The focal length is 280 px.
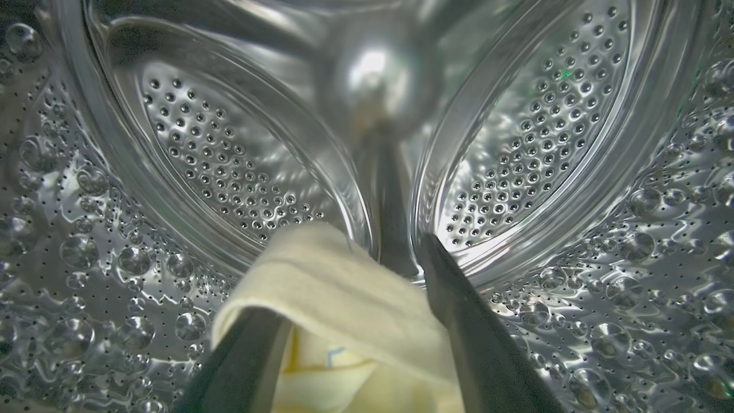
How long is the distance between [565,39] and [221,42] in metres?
0.277

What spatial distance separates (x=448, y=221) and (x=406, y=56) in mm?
166

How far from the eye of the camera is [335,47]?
22.3 centimetres

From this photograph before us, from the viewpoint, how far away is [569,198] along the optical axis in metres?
0.272

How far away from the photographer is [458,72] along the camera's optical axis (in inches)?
9.01

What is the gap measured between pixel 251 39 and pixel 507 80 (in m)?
0.213

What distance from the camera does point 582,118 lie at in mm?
246

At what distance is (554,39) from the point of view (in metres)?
0.219

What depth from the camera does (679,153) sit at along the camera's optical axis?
206 mm

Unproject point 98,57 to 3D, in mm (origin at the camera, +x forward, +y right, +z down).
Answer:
(217, -219, -116)

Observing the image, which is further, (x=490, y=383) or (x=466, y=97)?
(x=466, y=97)

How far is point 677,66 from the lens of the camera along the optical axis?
0.204m

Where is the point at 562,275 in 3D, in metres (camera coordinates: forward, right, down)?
(0.266, 0.186, 0.073)

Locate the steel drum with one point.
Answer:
(229, 172)

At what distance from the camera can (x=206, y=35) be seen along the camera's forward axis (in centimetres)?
22.1

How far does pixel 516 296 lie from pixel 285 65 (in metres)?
0.310

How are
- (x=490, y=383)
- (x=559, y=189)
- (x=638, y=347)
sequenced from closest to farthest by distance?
1. (x=490, y=383)
2. (x=638, y=347)
3. (x=559, y=189)
